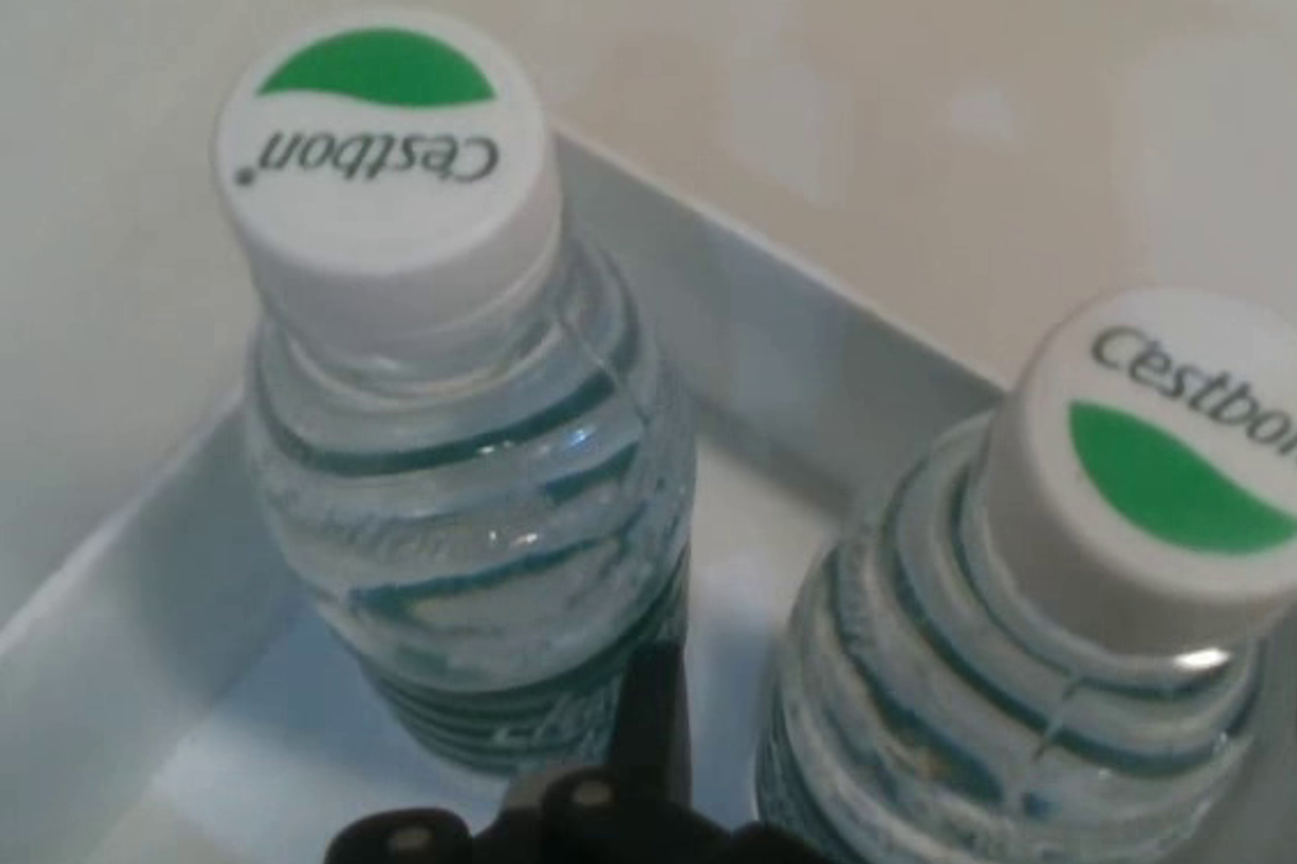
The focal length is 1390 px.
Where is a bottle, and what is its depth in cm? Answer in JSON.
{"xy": [471, 438], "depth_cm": 16.7}
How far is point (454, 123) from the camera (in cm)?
13.7
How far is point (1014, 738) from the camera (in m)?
0.158
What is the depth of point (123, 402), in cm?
33.8
